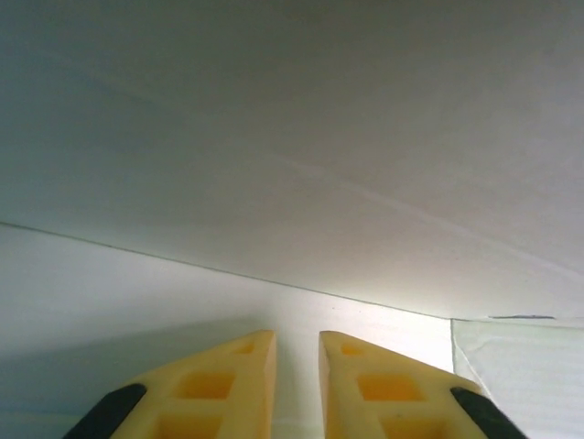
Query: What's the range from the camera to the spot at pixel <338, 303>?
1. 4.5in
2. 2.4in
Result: 1
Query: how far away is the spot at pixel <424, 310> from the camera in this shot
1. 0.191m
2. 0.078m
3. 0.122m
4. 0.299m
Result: 3
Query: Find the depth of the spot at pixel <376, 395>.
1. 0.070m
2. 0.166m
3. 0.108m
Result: 1
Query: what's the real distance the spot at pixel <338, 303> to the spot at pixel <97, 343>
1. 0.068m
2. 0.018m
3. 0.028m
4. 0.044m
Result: 1
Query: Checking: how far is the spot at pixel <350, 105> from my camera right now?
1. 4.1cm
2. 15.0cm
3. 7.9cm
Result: 1
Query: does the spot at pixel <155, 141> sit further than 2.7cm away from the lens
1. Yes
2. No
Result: 1
